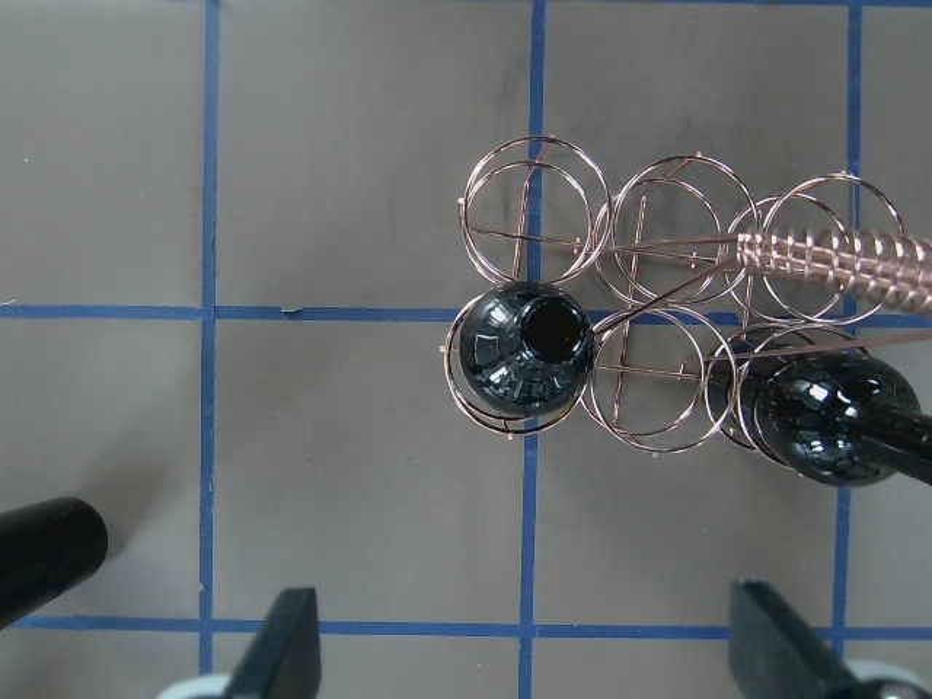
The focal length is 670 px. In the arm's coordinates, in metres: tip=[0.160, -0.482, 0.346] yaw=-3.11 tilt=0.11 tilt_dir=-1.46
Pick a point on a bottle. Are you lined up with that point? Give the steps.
Bottle: at (526, 334)
Going straight down, the gripper lands at: (491, 435)
Error right in the picture: about 0.008 m
Error up in the picture: about 0.066 m
Picture right, in the arm's axes = (cos(yaw), sin(yaw)) = (cos(-3.11), sin(-3.11)) = (-1.000, -0.032)
Picture up, in the arm's axes = (-sin(yaw), cos(yaw)) = (0.032, -1.000)
Move = error right * picture right + error up * picture up = 0.008 * (-1.000, -0.032) + 0.066 * (0.032, -1.000) = (-0.006, -0.066) m
Target = tip + move = (0.160, -0.482) + (-0.006, -0.066) = (0.154, -0.548) m
Distance to move = sqrt((-0.006)^2 + (-0.066)^2) = 0.066 m
Lined up (within 0.02 m)? 0.066 >= 0.02, so no
